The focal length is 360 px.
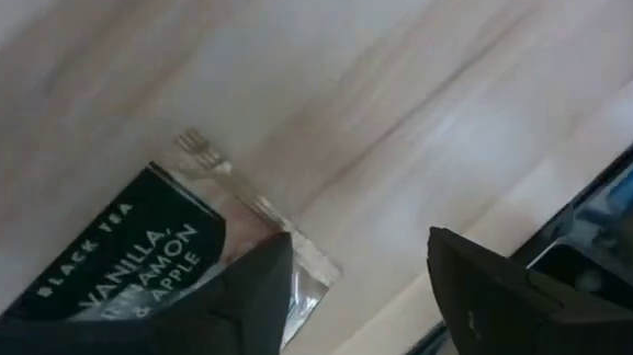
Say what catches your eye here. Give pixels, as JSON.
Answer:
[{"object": "tea packet", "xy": [157, 262]}]

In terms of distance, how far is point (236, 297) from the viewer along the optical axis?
0.066 meters

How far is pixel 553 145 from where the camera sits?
142 mm

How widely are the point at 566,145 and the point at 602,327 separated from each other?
124 mm

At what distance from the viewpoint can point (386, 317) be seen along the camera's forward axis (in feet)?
0.506

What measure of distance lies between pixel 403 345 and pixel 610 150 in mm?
133

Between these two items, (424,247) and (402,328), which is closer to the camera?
(424,247)

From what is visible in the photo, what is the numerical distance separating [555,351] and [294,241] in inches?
3.04

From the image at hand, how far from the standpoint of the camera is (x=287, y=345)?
0.452 feet

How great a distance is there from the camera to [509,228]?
0.157 metres

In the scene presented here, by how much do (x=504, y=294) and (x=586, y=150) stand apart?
0.125 meters

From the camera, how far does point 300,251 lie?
0.118 m

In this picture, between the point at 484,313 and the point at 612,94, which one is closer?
the point at 484,313

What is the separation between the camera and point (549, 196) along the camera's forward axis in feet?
0.519

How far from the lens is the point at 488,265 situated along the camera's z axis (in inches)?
3.00

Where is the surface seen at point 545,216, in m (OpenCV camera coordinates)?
(0.109, 0.018, 0.165)

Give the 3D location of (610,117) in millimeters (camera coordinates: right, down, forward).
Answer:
(125, -26, 147)

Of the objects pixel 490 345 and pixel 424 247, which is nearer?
pixel 490 345
